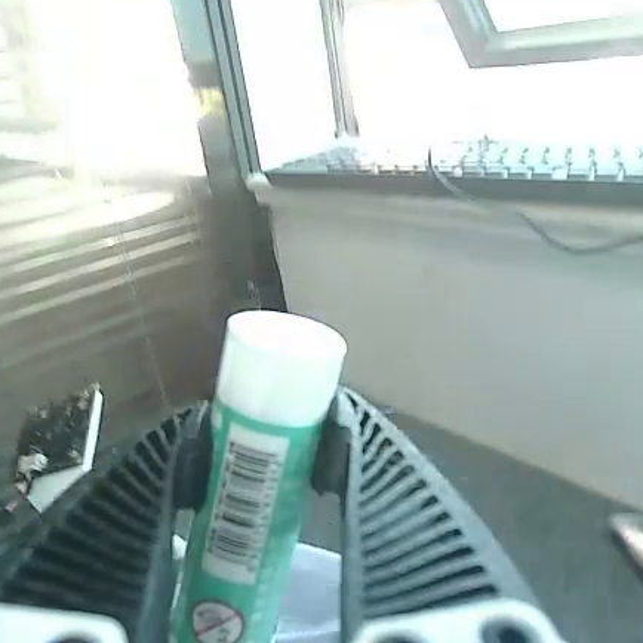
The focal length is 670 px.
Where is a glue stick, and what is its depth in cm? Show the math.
Pixel: (251, 473)
Edges: (210, 473), (305, 493)
Apparent size = √((305 - 210)² + (493 - 473)²) = 97 px
Actual size ≈ 1.8 cm
Depth = focal length · actual size / apparent size = 670 · 1.8 / 97 = 12.4 cm
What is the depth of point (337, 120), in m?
0.844
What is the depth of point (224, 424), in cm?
11.9
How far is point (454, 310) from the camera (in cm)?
65.6
